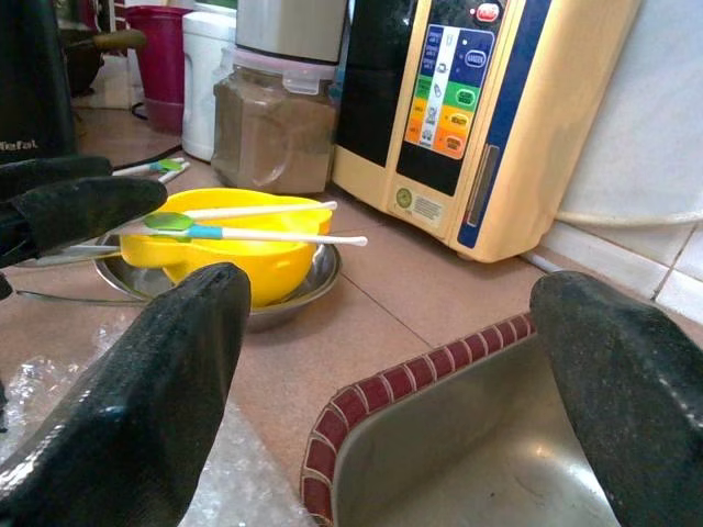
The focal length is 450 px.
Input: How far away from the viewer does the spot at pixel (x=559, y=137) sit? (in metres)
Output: about 0.359 m
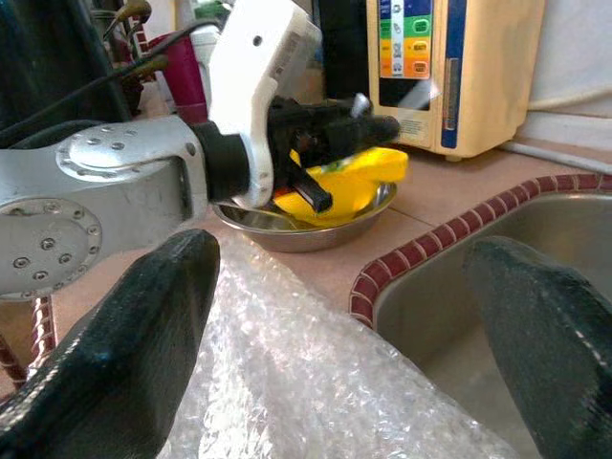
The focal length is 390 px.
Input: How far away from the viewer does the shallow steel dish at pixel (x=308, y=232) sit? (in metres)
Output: about 0.286 m
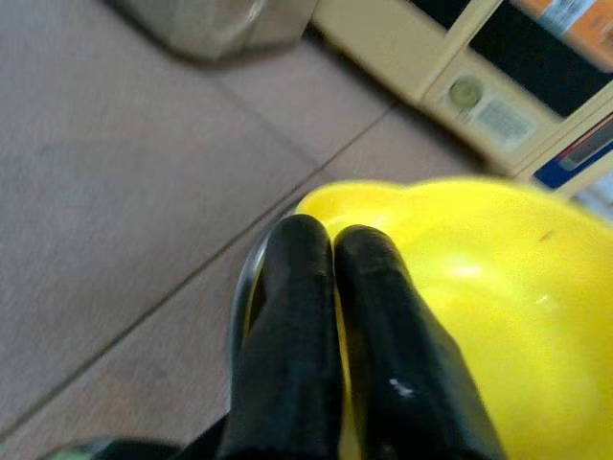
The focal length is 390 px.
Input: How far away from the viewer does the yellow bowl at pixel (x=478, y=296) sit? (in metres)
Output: about 0.174 m
